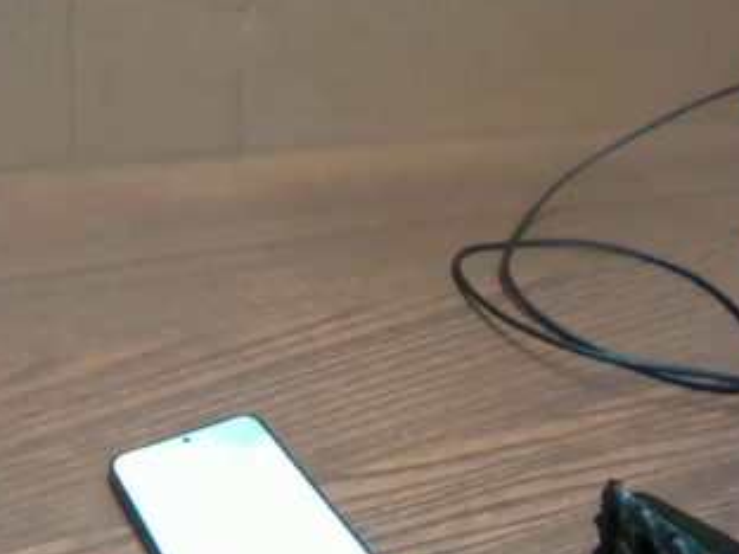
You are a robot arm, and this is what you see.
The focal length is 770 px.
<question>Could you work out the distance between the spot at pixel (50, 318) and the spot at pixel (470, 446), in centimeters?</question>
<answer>23.5 centimeters.</answer>
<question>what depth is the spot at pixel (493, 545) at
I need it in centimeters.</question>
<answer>33.6 centimeters.</answer>
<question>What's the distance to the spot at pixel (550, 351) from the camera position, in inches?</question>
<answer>18.6 inches.</answer>
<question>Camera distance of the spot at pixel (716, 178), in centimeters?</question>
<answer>78.2 centimeters.</answer>
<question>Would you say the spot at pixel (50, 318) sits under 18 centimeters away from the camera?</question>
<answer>No.</answer>
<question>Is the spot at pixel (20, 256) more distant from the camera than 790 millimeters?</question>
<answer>No.</answer>
